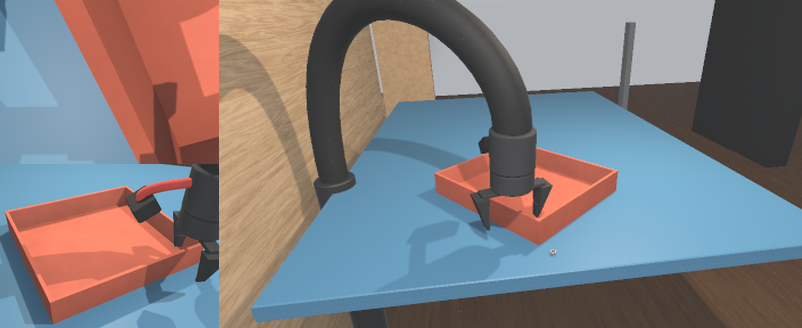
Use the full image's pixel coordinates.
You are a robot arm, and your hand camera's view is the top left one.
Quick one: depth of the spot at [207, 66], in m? 0.150 metres
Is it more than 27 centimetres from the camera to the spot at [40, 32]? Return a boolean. false
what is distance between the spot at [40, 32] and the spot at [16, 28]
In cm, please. 0.9 centimetres
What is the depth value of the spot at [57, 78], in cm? 16.0 centimetres
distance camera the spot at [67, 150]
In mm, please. 182 millimetres
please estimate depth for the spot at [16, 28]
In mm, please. 148 millimetres
